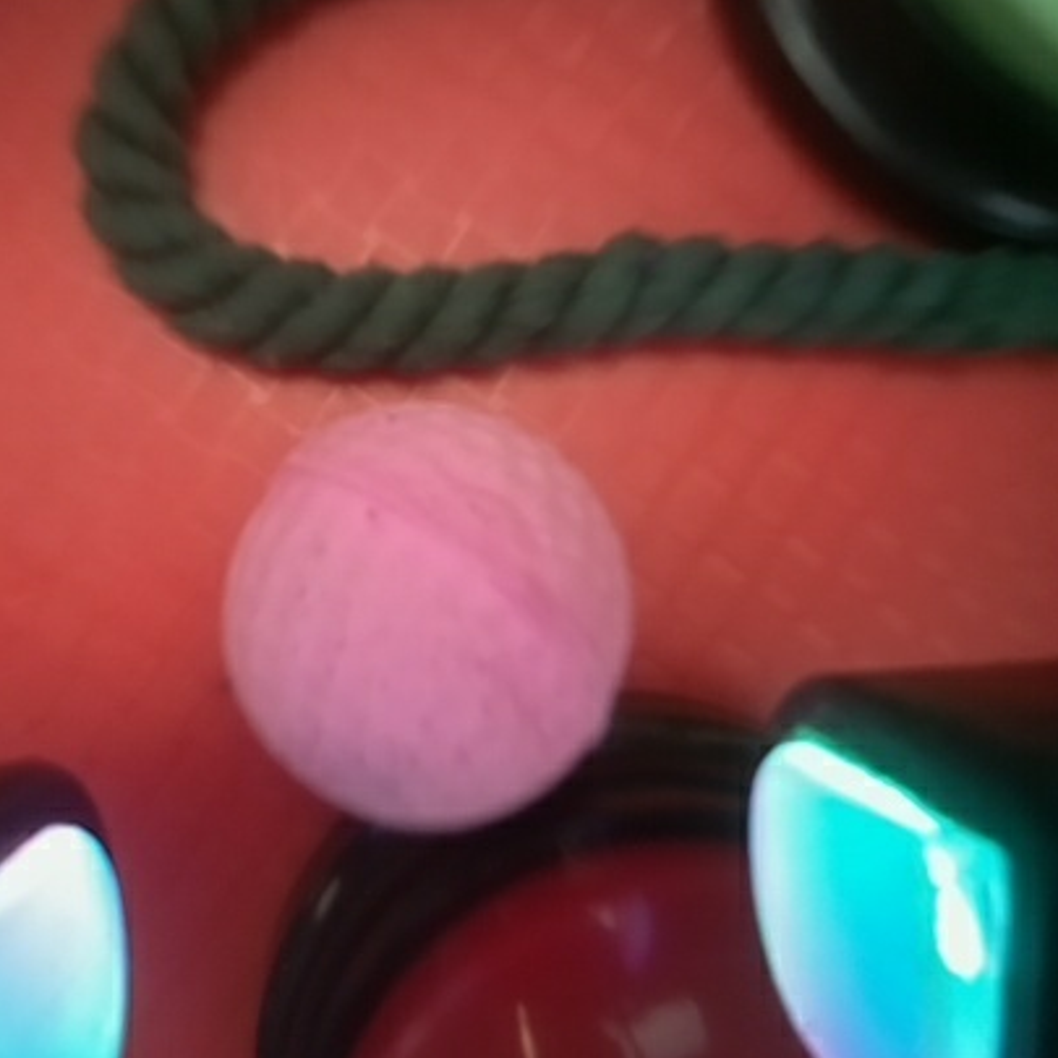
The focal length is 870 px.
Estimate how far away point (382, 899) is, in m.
0.09
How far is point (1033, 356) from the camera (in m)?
0.12
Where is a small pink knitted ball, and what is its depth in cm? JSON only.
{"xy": [432, 596], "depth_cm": 7.4}
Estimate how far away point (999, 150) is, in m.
0.10
